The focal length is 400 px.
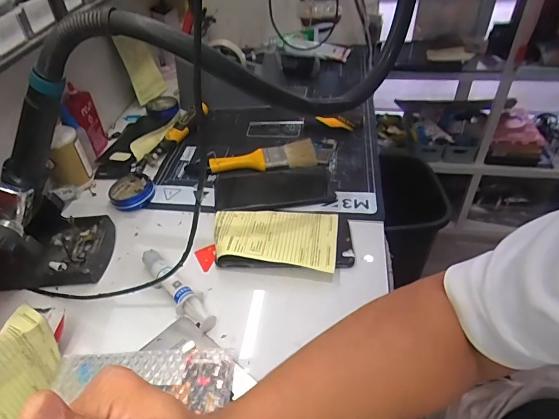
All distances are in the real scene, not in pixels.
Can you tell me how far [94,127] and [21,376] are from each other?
17.62 inches

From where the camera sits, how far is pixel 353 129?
67.1cm

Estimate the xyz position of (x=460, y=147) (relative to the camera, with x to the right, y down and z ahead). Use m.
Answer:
(0.598, -0.206, 1.362)

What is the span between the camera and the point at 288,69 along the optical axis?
0.946m

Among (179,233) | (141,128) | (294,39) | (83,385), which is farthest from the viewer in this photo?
(294,39)

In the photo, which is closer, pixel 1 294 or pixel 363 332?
pixel 363 332

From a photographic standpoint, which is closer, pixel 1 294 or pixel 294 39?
pixel 1 294

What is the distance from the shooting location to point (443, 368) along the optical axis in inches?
11.97

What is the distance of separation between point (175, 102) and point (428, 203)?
105.2cm

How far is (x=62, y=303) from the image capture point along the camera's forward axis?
17.23 inches

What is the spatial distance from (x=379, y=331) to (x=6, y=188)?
380 mm

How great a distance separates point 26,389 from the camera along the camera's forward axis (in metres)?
0.334

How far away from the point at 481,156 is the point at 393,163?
0.311 meters

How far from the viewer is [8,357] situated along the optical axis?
1.016ft

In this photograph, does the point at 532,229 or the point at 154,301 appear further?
the point at 154,301

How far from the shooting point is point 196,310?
0.416m

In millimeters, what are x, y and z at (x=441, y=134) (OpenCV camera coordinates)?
(559, -259, 1415)

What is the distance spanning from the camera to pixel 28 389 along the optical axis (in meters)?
0.335

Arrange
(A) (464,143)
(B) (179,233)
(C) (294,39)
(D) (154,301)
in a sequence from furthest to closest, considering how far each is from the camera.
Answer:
(A) (464,143), (C) (294,39), (B) (179,233), (D) (154,301)

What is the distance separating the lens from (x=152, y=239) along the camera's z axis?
52.0cm

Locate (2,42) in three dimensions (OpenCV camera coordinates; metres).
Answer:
(-0.255, -0.153, 0.354)

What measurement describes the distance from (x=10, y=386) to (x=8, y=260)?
0.139m

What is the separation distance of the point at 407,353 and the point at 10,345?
31.0 centimetres
